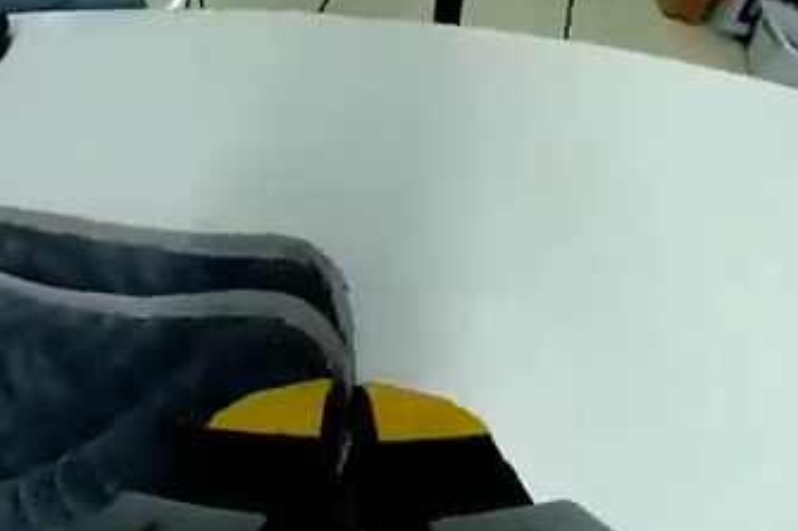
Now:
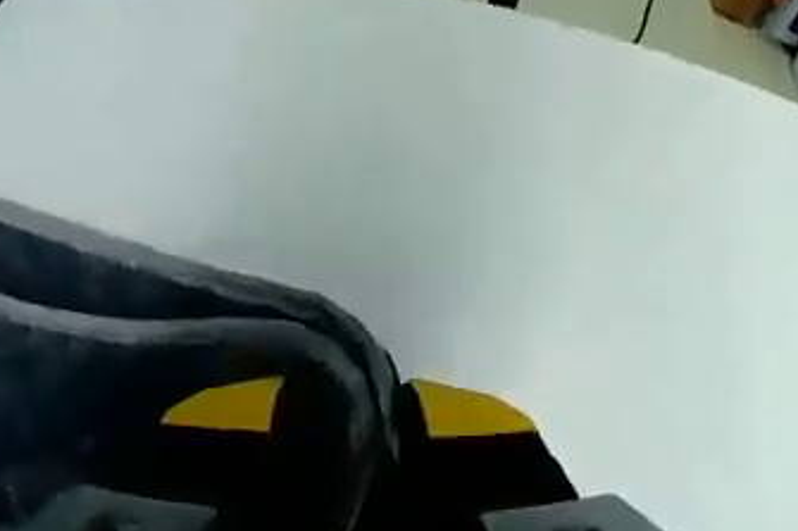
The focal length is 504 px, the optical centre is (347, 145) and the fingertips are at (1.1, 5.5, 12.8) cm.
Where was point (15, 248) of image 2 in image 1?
[37, 246]
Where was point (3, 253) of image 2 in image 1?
[27, 251]
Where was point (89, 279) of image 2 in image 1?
[105, 263]
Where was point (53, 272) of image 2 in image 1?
[74, 261]
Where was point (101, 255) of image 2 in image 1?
[111, 240]
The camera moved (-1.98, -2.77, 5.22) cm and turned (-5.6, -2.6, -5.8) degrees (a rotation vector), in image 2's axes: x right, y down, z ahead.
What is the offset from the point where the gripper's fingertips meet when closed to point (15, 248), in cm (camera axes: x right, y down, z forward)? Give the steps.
Match in image 1: (37, 246)
Lens distortion: too large to triangulate
Depth ≈ 14.2 cm
Right of the camera ≈ -11.3 cm
Down from the camera ≈ 3.5 cm
From the fingertips = (right, down, depth) - fingertips = (-11.3, 3.5, 14.2) - (1.1, 5.5, 12.8) = (-12.4, -2.0, 1.4) cm
Between the fingers? no
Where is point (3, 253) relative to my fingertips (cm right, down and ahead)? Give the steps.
Match in image 1: (27, 251)
Lens distortion: too large to triangulate
Depth ≈ 14.0 cm
Right of the camera ≈ -11.7 cm
Down from the camera ≈ 3.7 cm
From the fingertips = (right, down, depth) - fingertips = (-11.7, 3.7, 14.0) - (1.1, 5.5, 12.8) = (-12.8, -1.8, 1.2) cm
Between the fingers? no
